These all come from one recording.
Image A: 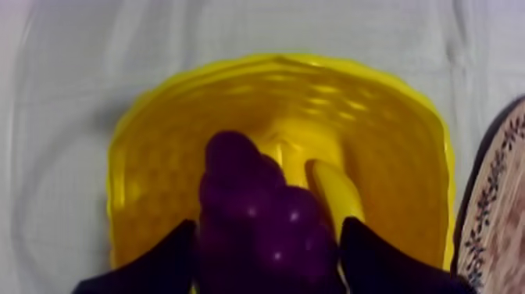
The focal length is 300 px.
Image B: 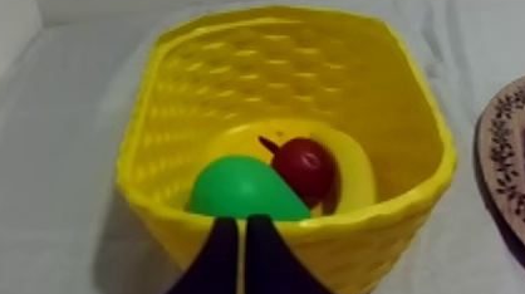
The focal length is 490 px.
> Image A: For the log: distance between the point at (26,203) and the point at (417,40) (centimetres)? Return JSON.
{"answer_cm": 49.5}
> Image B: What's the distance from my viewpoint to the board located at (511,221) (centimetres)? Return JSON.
{"answer_cm": 32.6}
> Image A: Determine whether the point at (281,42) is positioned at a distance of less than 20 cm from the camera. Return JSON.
{"answer": false}
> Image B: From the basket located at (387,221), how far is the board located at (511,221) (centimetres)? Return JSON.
{"answer_cm": 15.5}
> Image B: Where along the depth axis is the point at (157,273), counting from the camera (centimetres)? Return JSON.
{"answer_cm": 34.7}
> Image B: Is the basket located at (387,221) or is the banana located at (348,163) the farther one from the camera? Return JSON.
{"answer": "banana"}
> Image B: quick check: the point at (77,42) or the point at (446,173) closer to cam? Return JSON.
{"answer": "point at (446,173)"}
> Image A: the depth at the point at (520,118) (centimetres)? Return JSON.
{"answer_cm": 23.2}
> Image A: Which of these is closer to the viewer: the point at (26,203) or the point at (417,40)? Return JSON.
{"answer": "point at (417,40)"}
